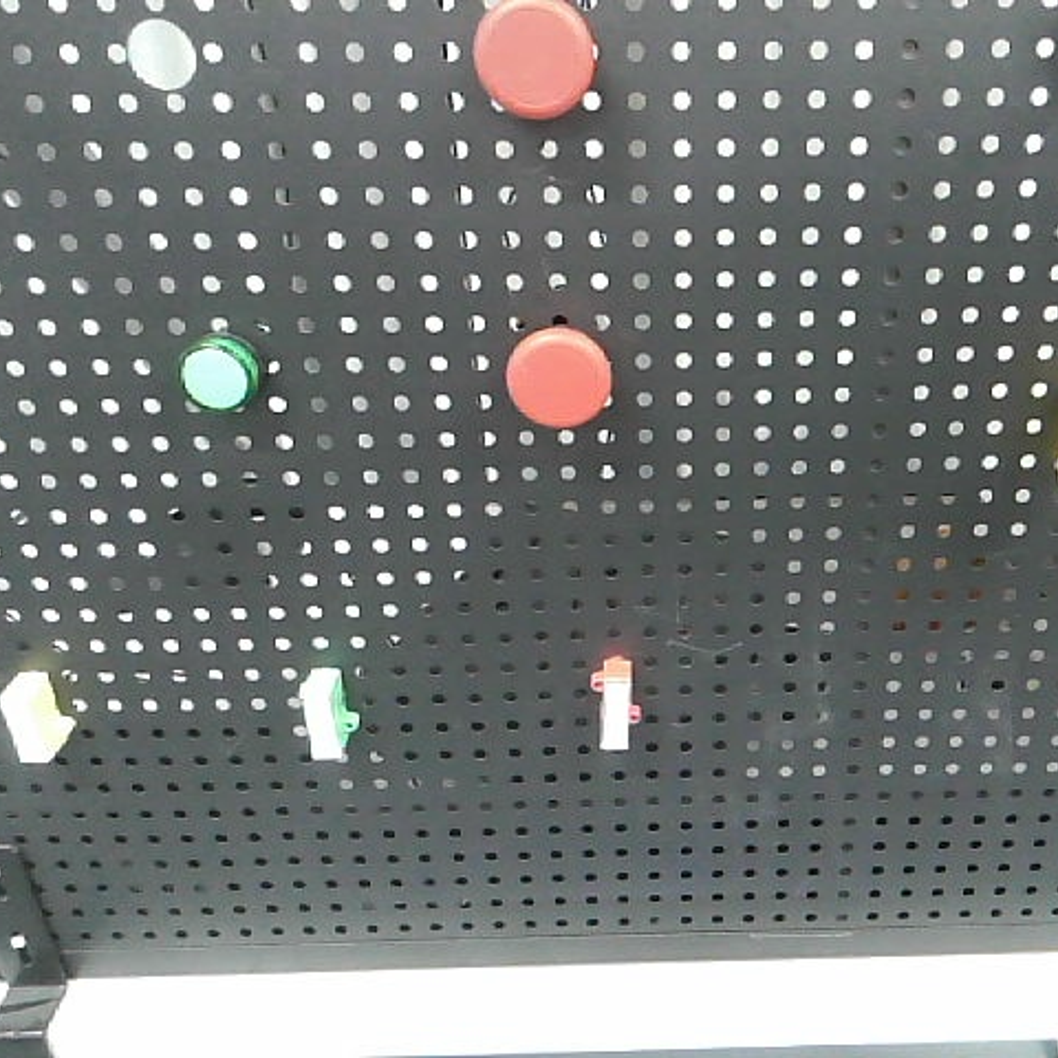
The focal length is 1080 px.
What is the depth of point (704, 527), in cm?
45.6
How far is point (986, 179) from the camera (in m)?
0.397
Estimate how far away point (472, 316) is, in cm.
41.0
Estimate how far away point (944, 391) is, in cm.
43.0
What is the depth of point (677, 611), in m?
0.474
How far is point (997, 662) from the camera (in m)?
0.490
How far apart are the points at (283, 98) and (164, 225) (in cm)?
6.6
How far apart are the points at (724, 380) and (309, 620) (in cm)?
20.7
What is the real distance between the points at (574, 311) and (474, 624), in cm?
14.5
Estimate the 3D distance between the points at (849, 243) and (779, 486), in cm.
10.2
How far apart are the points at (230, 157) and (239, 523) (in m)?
0.146
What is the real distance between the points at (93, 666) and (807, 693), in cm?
31.5
